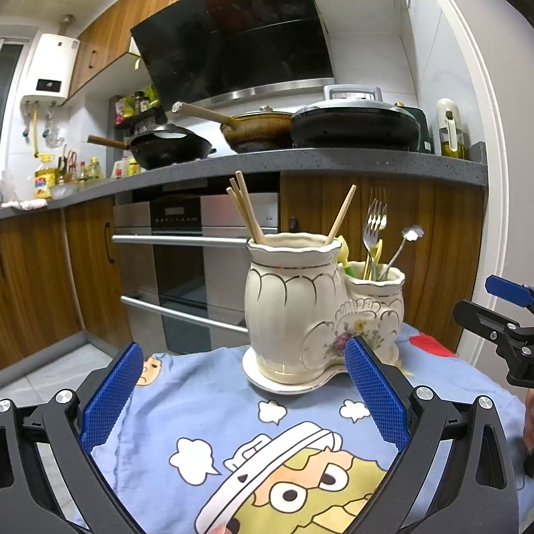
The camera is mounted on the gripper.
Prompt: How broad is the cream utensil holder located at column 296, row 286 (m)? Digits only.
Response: 0.084

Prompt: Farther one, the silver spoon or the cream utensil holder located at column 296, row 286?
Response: silver spoon

